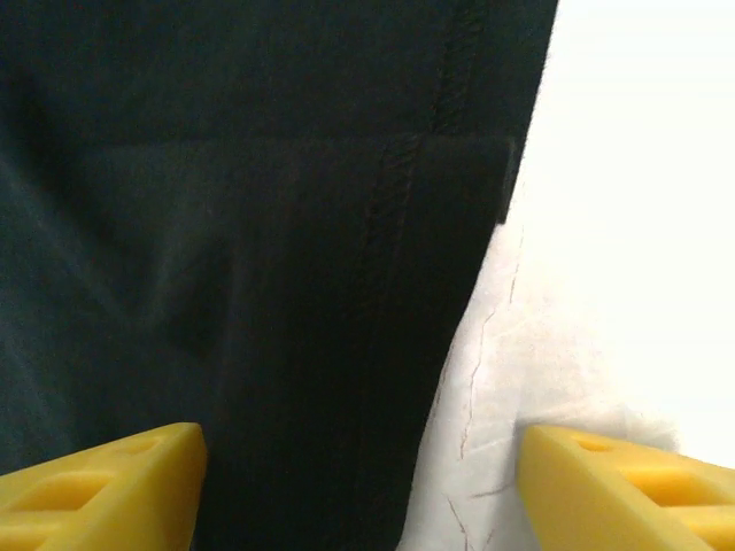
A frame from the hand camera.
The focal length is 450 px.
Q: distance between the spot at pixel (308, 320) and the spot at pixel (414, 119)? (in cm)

4.8 cm

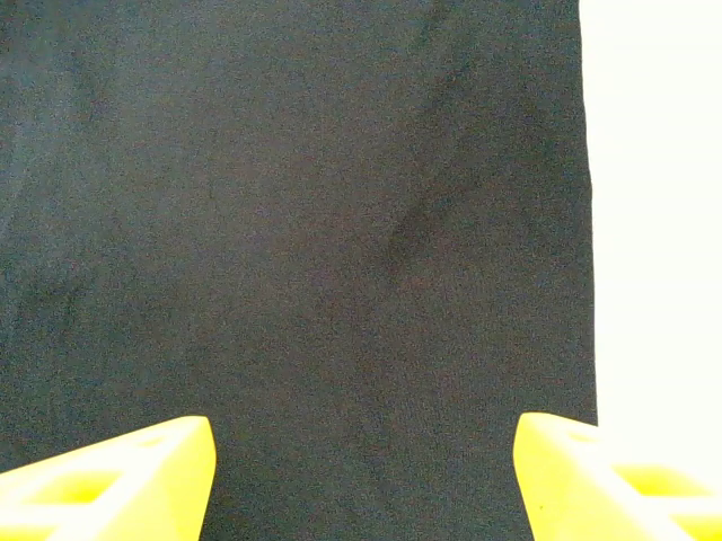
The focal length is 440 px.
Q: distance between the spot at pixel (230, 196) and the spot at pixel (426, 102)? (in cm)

11.5 cm

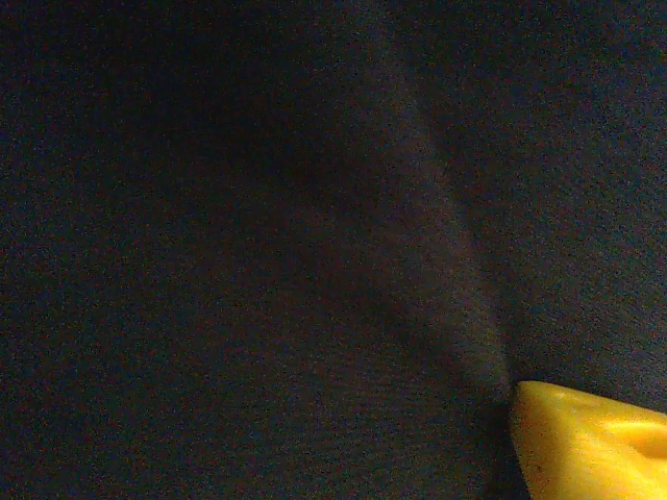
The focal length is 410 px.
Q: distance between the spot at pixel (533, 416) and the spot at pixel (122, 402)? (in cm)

8.1 cm

